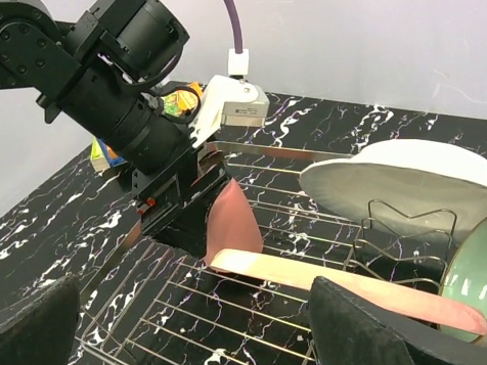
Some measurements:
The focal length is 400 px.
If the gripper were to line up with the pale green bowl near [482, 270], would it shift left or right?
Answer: right
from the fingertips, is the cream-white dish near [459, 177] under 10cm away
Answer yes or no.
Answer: no
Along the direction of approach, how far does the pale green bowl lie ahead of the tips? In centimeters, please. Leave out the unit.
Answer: 12.2
